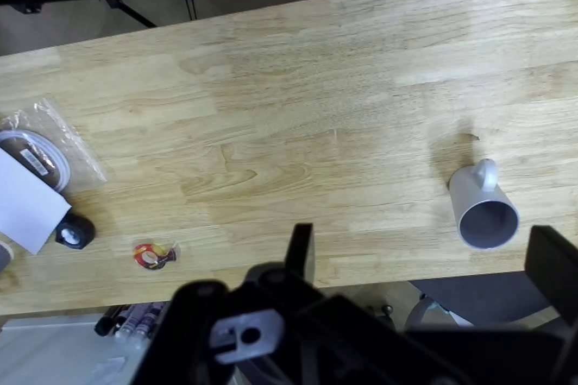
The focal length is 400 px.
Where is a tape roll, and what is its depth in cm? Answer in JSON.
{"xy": [151, 256], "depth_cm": 77.2}
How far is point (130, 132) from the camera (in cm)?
66.4
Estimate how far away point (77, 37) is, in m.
1.400
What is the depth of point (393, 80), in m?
0.596
